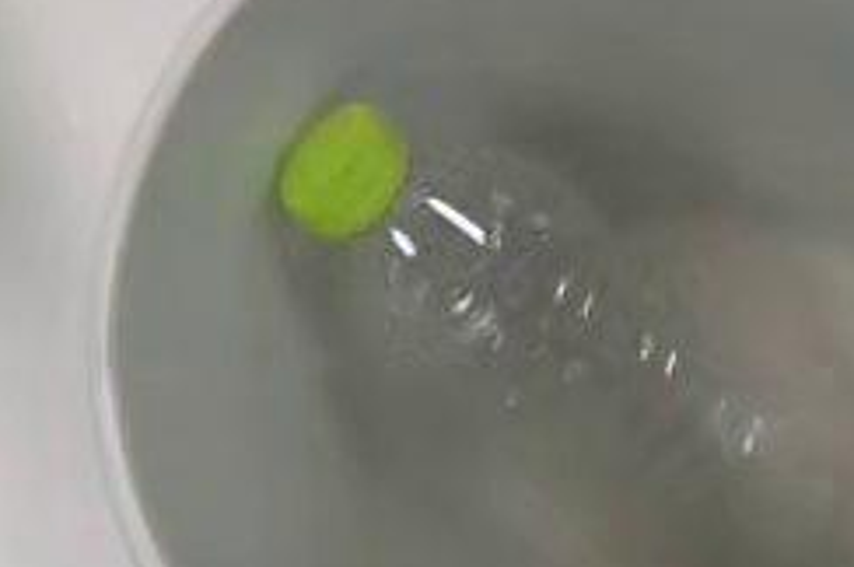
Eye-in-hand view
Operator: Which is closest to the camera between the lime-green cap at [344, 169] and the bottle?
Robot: lime-green cap
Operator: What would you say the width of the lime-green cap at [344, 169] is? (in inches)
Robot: 1.3
